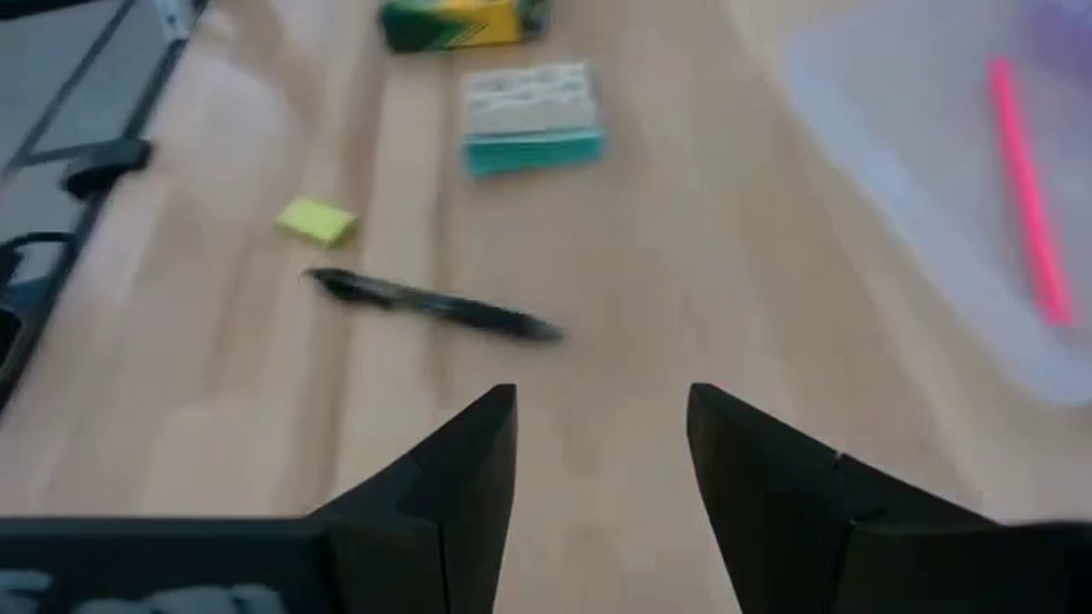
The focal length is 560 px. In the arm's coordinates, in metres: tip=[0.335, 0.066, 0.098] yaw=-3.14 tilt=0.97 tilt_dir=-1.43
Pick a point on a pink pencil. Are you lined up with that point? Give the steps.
Pink pencil: pixel (1051, 283)
Going straight down, the gripper lands at: (637, 531)
Offset right in the picture ≈ 0.173 m
Offset up in the picture ≈ 0.088 m
Picture right, in the arm's axes = (cos(yaw), sin(yaw)) = (cos(-3.14), sin(-3.14)) = (-1.000, -0.002)
Picture up, in the arm's axes = (-sin(yaw), cos(yaw)) = (0.002, -1.000)
Move = offset right × picture right + offset up × picture up = 0.173 × (-1.000, -0.002) + 0.088 × (0.002, -1.000) = (-0.173, -0.088) m
Target = tip + move = (0.335, 0.066) + (-0.173, -0.088) = (0.162, -0.022) m
Distance to move = √((-0.173)² + (-0.088)²) = 0.194 m
Lined up (within 0.02 m)? 0.194 ≥ 0.02, so no
